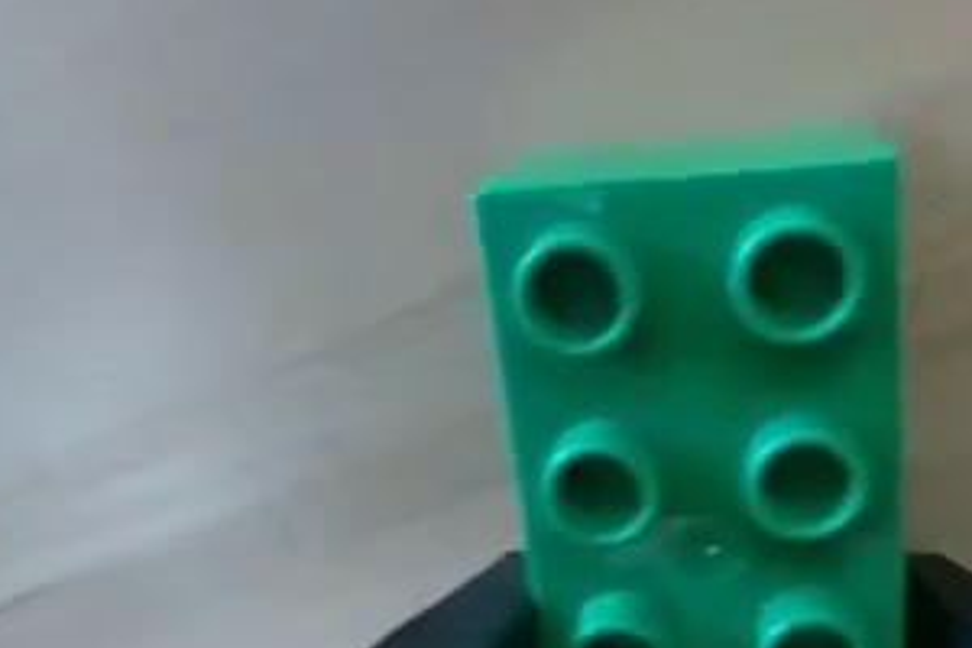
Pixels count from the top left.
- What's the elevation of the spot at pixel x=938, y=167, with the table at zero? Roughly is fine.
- ~0.00 m.
